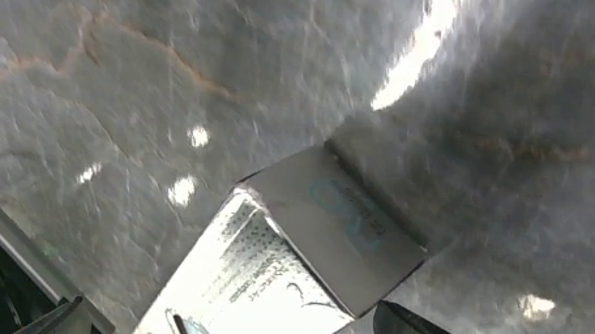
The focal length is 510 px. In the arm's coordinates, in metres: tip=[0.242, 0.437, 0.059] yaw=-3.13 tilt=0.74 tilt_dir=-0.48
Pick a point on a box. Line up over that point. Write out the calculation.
Box: pixel (299, 252)
Going straight down, the gripper lands at: (242, 303)
Error right in the picture ≈ 0.018 m
Error up in the picture ≈ 0.025 m
Picture right, in the arm's axes = (cos(yaw), sin(yaw)) = (cos(-3.13), sin(-3.13)) = (-1.000, -0.012)
Picture up, in the arm's axes = (-sin(yaw), cos(yaw)) = (0.012, -1.000)
Move = error right × picture right + error up × picture up = 0.018 × (-1.000, -0.012) + 0.025 × (0.012, -1.000) = (-0.018, -0.025) m
Goal = tip + move = (0.242, 0.437) + (-0.018, -0.025) = (0.224, 0.412) m
Distance to move = √((-0.018)² + (-0.025)²) = 0.031 m
Lined up to begin with (within 0.02 m)? 0.031 ≥ 0.02, so no
